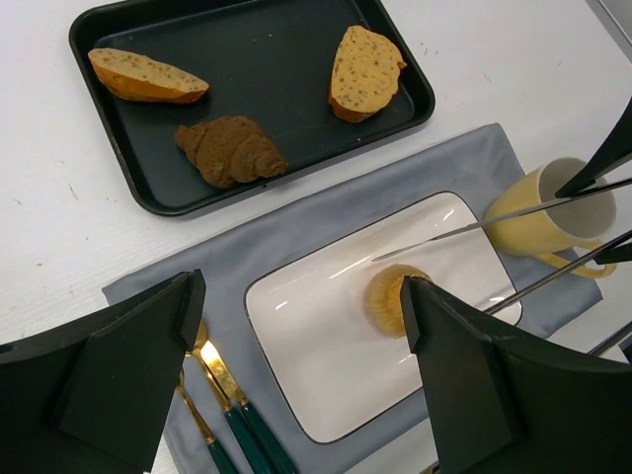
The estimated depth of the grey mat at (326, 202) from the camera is 0.391 m.
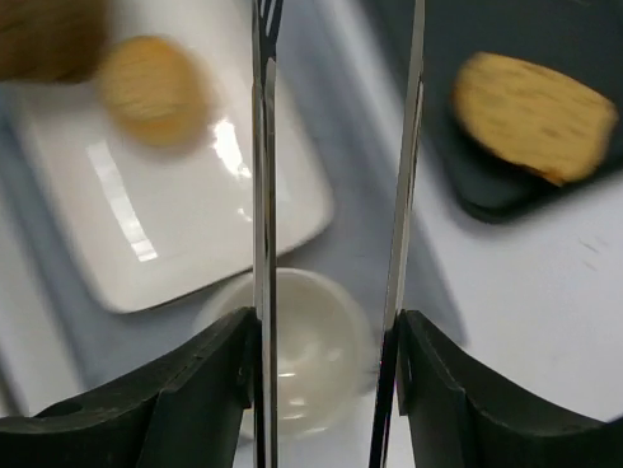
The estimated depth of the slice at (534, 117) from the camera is 0.343 m.
